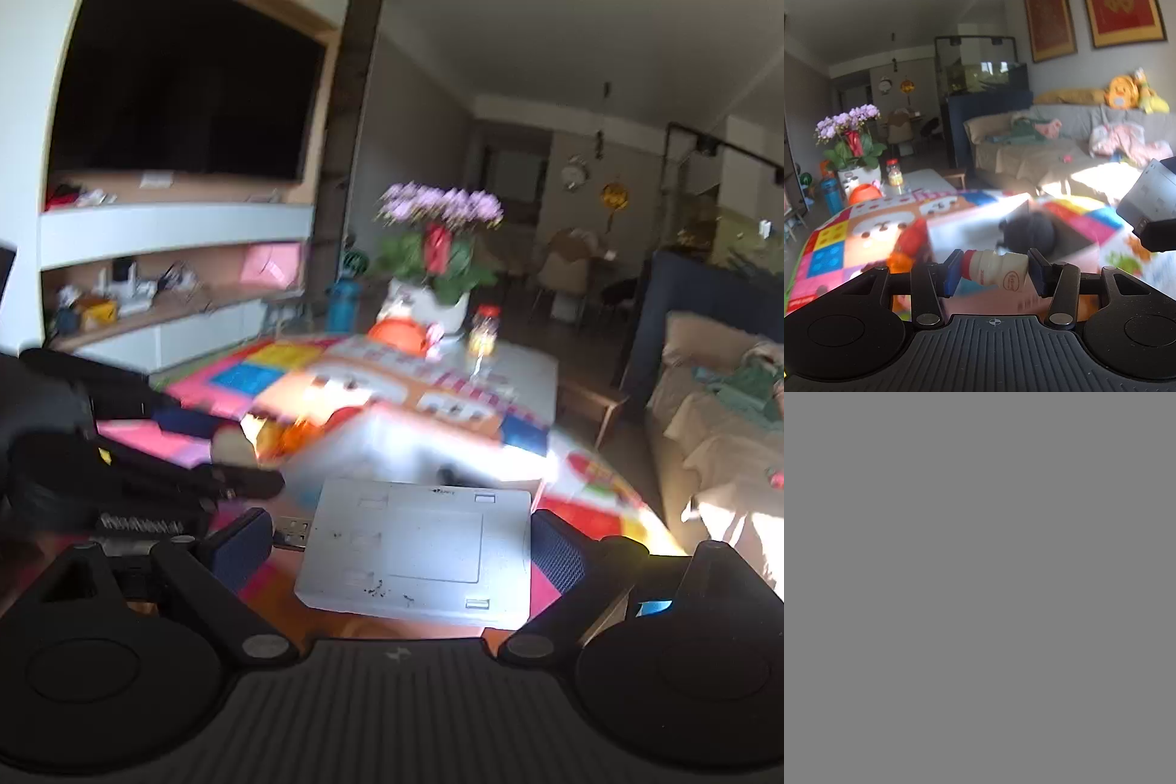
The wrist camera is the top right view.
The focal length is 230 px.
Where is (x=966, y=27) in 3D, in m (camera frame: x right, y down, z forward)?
(-0.269, -2.825, 3.023)

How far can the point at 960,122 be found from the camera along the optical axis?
7.034ft

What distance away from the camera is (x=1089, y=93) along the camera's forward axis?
138.6 centimetres

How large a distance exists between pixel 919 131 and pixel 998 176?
2.906 meters

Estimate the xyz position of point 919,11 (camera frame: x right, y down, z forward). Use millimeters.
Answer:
(-1064, -3069, 2735)

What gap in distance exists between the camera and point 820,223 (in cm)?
181.6

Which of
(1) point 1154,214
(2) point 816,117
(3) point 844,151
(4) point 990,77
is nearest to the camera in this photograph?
(1) point 1154,214

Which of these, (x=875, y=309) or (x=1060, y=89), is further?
(x=1060, y=89)

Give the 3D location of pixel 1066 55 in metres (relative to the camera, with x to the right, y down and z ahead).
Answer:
(0.777, -1.302, 1.685)

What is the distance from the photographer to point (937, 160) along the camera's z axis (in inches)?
131.19

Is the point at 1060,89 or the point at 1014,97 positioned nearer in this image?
the point at 1060,89

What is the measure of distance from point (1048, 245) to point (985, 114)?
2.088 meters

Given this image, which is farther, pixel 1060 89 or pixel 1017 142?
pixel 1060 89

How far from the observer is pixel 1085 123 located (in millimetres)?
1497

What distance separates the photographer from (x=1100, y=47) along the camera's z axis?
1312 mm

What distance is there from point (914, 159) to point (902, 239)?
3666mm

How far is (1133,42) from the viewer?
1.025 m

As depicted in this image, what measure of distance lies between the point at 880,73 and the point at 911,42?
117.2 cm

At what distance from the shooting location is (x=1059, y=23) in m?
1.567

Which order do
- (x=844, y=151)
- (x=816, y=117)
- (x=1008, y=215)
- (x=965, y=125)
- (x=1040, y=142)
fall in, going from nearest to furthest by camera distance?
(x=1008, y=215), (x=844, y=151), (x=1040, y=142), (x=965, y=125), (x=816, y=117)

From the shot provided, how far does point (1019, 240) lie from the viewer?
321 mm

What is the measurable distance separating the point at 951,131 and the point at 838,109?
4.258 meters

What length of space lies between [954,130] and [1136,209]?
217.3 centimetres
